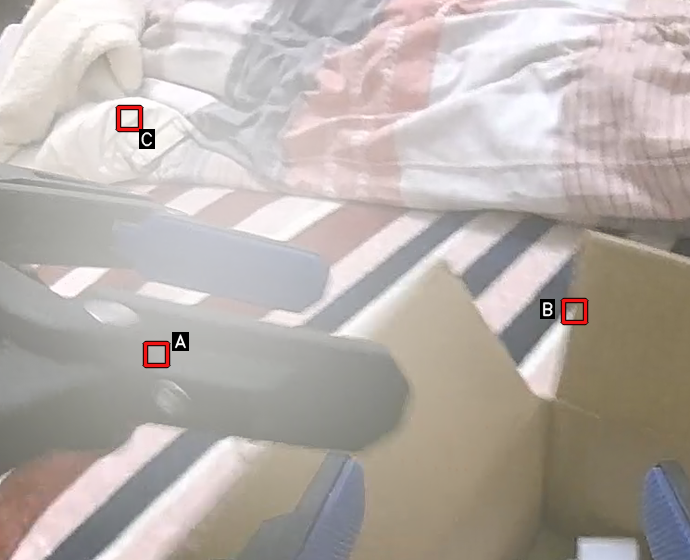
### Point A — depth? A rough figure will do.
3 inches.

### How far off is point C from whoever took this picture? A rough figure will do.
29 inches.

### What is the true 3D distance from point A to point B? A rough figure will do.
6 inches.

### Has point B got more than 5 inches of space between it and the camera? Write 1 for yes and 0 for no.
1

